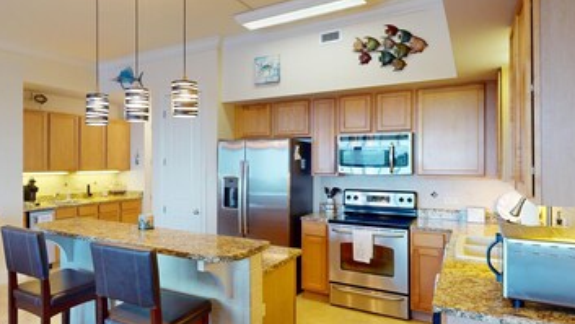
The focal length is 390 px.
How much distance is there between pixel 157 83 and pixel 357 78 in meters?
2.47

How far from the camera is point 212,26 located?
400cm

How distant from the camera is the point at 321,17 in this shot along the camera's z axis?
3881 mm

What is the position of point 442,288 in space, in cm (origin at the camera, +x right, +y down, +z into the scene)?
(68, 59, 197)

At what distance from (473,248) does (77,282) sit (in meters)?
2.64

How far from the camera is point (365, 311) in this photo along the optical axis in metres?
3.89

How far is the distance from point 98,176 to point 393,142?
4441 mm

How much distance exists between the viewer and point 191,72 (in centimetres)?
451

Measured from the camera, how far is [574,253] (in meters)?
1.68

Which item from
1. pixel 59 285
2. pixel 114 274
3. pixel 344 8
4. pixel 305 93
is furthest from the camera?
pixel 305 93

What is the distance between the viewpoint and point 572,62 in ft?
5.45

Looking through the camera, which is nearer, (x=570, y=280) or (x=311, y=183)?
(x=570, y=280)

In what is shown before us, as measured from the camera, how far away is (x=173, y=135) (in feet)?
15.2

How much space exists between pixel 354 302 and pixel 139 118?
268 cm

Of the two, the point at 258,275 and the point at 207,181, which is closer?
the point at 258,275

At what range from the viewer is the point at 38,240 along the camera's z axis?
1848mm

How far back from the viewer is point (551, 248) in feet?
5.58

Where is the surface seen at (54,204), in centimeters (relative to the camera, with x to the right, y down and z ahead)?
(-300, 54, 452)

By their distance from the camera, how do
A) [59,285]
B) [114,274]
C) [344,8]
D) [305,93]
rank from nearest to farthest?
1. [114,274]
2. [59,285]
3. [344,8]
4. [305,93]

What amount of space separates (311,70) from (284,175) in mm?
1094

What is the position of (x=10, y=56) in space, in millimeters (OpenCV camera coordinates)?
(-3255, -1250, 4028)

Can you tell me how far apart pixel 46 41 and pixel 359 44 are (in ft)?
11.4
